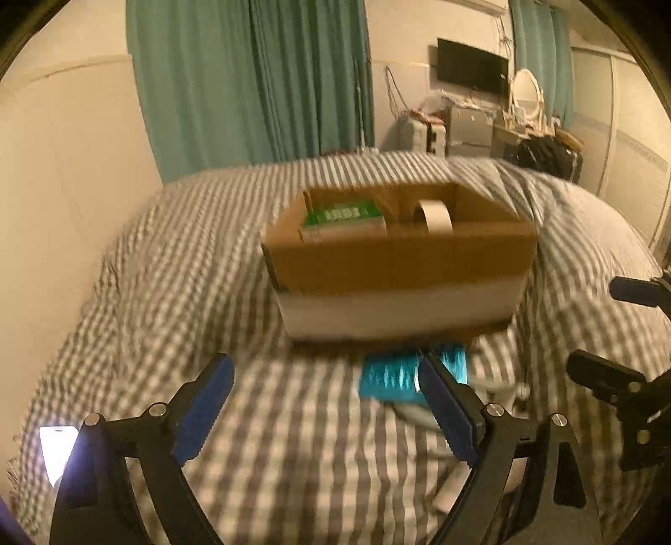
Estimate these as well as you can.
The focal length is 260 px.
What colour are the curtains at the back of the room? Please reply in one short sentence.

The curtains are a muted green.

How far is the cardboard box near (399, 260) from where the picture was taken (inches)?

6.4

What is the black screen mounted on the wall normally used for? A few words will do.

Watching shows and videos

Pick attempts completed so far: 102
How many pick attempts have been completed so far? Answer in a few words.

102 pick attempts

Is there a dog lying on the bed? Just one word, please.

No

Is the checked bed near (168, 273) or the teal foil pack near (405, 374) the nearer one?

teal foil pack

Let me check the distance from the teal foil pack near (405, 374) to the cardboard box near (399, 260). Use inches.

4.1

